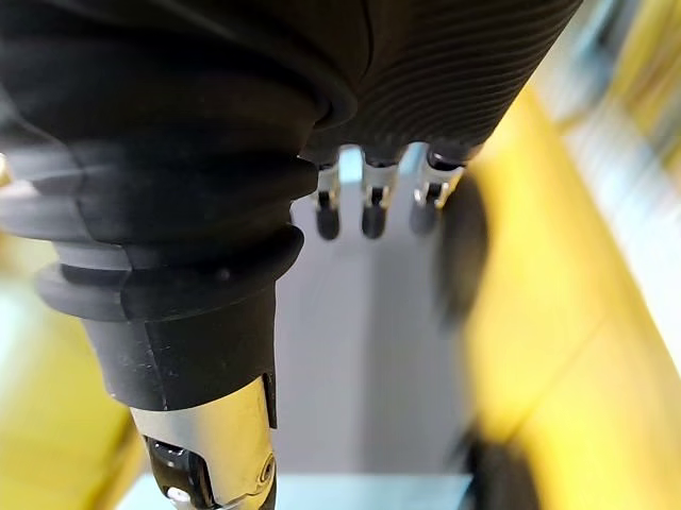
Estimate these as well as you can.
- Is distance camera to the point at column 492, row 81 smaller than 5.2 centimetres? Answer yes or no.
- no
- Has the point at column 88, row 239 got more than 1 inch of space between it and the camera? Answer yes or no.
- yes
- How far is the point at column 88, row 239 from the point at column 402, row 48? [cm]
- About 6.8 centimetres apart.
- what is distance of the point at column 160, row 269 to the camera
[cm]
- Maybe 5.8 centimetres.
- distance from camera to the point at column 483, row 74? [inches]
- Estimated at 3.0 inches.
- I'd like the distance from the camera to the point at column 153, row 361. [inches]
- Approximately 2.7 inches.
